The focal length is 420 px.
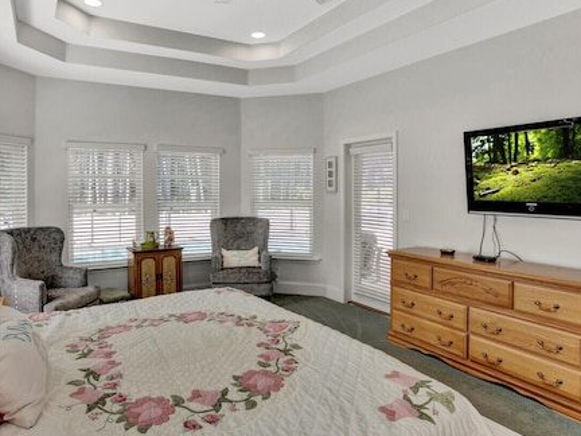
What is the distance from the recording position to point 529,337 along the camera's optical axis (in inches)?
118

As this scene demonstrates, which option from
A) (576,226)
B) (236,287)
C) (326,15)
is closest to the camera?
(576,226)

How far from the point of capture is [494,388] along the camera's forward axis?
318 cm

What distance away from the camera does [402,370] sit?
1873mm

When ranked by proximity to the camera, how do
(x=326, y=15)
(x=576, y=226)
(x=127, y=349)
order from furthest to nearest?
(x=326, y=15) > (x=576, y=226) > (x=127, y=349)

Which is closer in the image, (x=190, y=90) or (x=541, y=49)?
(x=541, y=49)

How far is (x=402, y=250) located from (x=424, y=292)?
1.42 feet

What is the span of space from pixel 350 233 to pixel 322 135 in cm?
132

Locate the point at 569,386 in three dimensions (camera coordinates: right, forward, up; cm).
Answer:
(171, 282, -103)

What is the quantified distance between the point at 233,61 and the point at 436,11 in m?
2.17

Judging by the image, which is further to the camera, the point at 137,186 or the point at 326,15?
the point at 137,186

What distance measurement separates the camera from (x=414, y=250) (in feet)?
13.1

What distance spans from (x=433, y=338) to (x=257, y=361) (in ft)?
7.30

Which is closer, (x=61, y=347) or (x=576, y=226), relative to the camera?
(x=61, y=347)

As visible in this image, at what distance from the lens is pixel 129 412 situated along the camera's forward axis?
4.75ft

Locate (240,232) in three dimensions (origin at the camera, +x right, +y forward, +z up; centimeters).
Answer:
(-66, 539, -17)

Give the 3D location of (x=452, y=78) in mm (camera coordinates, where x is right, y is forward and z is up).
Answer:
(1476, 3946, 1286)

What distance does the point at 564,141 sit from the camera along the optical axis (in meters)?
3.12

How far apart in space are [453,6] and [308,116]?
2547 mm

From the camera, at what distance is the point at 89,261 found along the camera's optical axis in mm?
4834

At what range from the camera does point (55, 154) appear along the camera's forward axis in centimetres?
456

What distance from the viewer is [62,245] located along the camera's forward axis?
422cm

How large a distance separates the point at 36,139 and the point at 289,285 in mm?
3535
